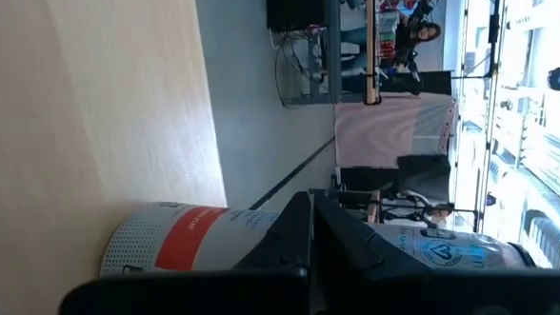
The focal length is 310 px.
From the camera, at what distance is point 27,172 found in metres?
0.10

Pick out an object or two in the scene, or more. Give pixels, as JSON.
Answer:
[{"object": "red band", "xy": [190, 238]}]

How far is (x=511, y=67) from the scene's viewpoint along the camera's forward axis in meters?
3.62

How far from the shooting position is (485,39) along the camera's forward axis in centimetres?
340.6

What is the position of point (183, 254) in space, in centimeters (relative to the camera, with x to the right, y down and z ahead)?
(-3.7, 3.8, 12.2)

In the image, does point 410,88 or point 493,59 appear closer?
point 410,88

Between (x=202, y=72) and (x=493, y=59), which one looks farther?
(x=493, y=59)

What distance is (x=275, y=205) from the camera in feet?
9.15

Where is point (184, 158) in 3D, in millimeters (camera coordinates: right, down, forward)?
(-54, 1, 176)

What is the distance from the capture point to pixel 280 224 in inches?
3.13

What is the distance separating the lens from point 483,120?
3.84 meters

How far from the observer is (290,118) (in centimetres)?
304.8

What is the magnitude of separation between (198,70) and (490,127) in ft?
14.96

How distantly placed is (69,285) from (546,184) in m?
4.29

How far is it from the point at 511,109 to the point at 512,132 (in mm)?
283

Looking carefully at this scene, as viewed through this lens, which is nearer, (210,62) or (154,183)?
(154,183)

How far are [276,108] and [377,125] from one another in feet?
6.89

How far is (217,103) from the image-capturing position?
1.93 meters
